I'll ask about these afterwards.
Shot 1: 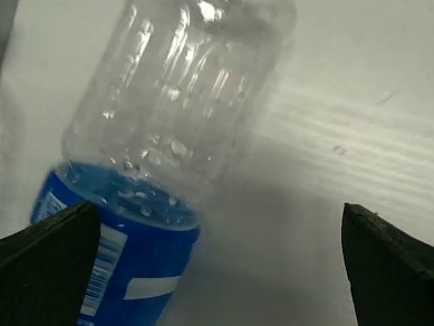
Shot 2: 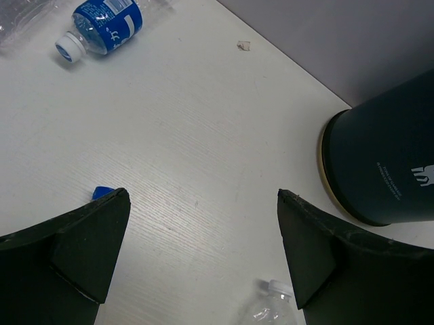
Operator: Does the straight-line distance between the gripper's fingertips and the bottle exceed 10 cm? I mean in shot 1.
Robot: No.
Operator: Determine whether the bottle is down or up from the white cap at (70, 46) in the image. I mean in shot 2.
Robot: down
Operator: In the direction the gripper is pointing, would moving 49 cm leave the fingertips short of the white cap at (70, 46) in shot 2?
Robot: No.
